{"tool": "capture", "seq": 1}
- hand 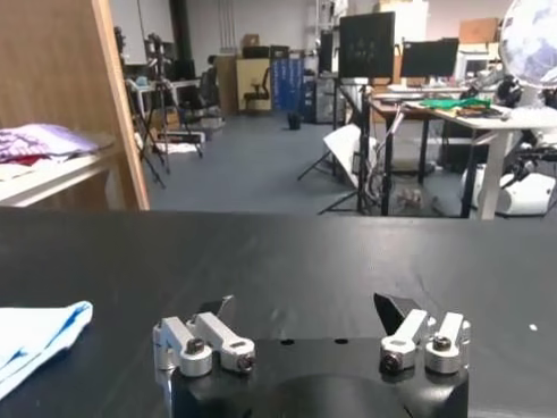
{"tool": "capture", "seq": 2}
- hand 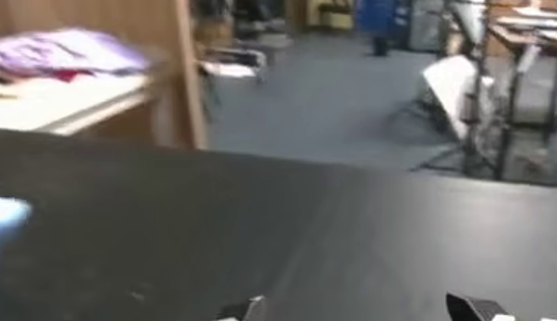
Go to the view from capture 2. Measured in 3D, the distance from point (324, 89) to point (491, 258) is 394 centimeters.
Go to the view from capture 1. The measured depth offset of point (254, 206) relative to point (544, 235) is 235 centimeters.
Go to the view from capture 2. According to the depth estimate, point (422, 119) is 344 centimeters from the camera.
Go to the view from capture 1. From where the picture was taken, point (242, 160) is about 415 centimeters away.
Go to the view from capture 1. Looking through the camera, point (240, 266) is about 47 centimeters away.
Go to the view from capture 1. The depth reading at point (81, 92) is 143 centimeters.
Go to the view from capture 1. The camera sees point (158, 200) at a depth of 309 centimeters.
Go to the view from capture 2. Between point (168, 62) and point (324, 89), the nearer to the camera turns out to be point (168, 62).
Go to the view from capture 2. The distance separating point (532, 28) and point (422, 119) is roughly 128 centimeters.
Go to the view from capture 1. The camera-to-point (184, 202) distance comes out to 303 centimeters.
